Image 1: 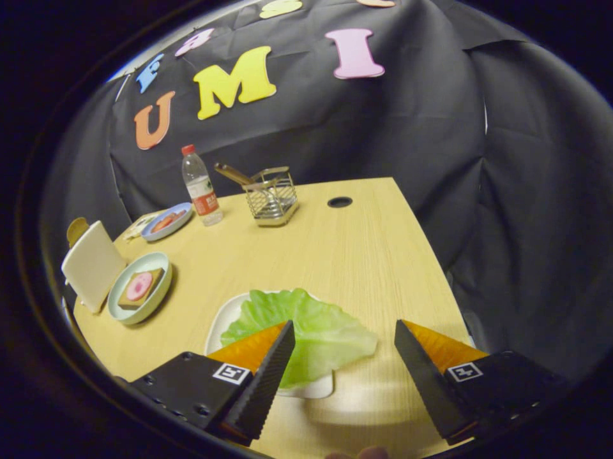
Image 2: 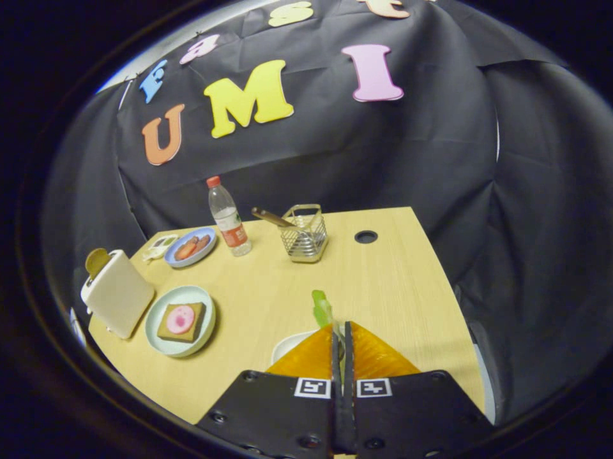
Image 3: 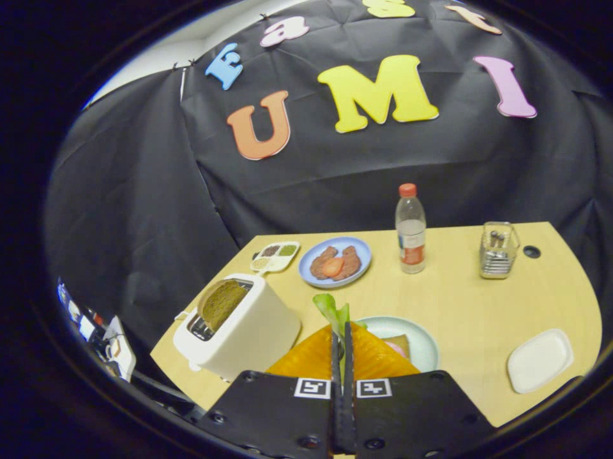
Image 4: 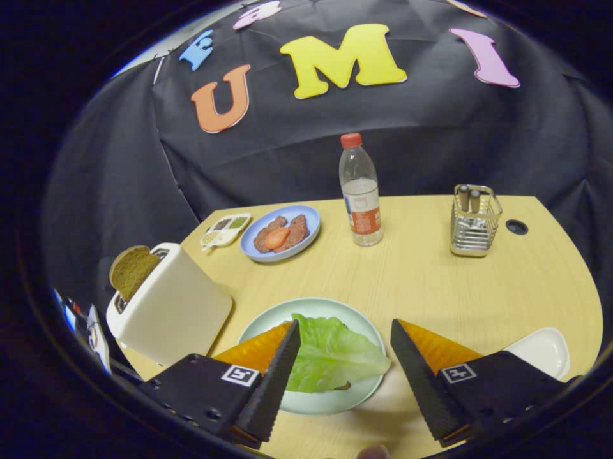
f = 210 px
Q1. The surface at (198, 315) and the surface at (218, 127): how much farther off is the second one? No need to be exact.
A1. 43 cm

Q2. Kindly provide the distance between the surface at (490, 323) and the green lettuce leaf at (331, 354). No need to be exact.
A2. 23 cm

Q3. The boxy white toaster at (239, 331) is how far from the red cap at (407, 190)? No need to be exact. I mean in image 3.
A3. 41 cm

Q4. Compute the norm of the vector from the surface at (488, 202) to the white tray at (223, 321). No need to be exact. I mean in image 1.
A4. 80 cm

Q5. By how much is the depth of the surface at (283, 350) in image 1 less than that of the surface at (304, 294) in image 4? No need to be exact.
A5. 24 cm

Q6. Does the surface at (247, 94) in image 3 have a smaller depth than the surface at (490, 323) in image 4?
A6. no

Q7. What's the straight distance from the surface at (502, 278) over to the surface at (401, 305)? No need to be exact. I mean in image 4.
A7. 19 cm

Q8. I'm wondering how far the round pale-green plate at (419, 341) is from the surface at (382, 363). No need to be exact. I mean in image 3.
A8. 27 cm

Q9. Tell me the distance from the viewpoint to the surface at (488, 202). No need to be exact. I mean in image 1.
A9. 49 cm

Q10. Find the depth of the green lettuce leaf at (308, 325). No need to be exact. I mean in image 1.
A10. 19 cm

